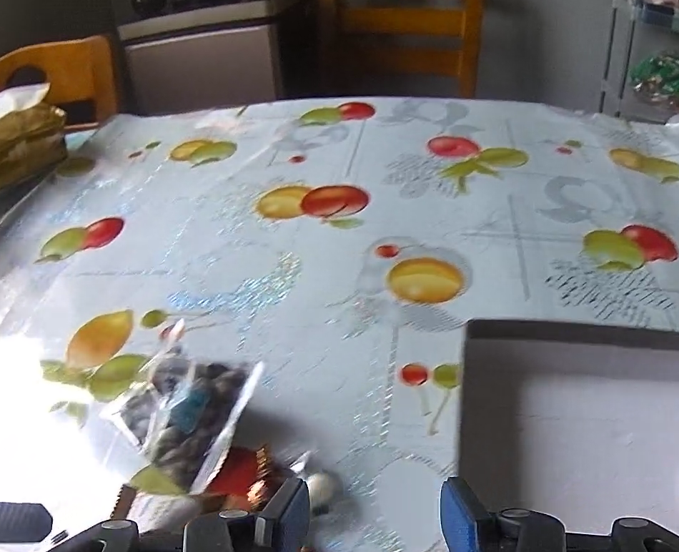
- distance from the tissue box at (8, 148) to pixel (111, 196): 0.19 meters
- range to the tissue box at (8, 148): 0.57 meters
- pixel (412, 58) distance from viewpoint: 1.34 meters
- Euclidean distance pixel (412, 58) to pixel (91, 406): 1.27 meters
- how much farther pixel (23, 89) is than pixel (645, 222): 0.16 meters
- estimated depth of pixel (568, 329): 0.28 meters
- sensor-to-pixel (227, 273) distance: 0.41 meters
